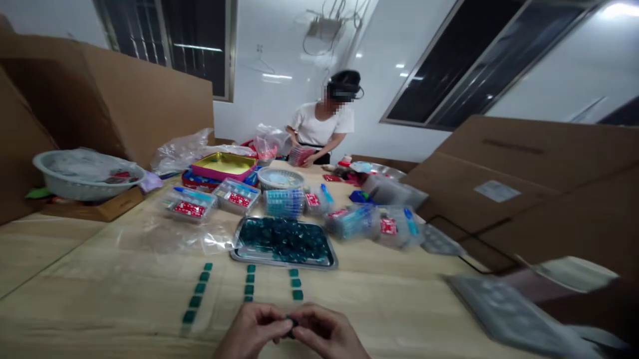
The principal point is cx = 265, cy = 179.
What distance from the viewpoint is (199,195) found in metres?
0.51

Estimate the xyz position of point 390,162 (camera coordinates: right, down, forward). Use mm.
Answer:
(1842, -328, 2305)

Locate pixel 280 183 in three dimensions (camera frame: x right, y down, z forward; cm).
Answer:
(6.4, 2.5, 72.1)

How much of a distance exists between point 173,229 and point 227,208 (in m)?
0.19

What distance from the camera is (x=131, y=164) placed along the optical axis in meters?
0.48

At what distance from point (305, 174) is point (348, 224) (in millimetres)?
617

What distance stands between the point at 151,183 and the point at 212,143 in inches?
25.80

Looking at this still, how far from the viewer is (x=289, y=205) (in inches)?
22.73

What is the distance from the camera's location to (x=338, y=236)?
0.53 metres

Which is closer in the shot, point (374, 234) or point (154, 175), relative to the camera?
point (374, 234)

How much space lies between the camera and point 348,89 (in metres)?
0.85

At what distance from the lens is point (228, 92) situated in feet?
5.67

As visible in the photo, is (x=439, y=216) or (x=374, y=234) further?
(x=439, y=216)

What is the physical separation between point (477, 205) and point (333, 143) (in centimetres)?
78.8

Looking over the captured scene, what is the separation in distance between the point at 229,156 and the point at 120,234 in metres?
0.60

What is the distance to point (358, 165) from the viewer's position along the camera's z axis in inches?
40.06

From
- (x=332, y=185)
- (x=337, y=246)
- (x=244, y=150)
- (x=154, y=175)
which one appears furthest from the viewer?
(x=332, y=185)

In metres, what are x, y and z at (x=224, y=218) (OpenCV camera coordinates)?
(-0.156, 0.193, 0.588)

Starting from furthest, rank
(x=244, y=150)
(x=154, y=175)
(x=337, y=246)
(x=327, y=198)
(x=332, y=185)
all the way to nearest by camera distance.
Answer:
(x=332, y=185) → (x=244, y=150) → (x=154, y=175) → (x=327, y=198) → (x=337, y=246)

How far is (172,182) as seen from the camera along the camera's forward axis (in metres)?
0.76

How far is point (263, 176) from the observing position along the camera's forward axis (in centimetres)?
77.0

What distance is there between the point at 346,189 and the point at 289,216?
1.721 feet

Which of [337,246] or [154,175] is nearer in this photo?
[337,246]
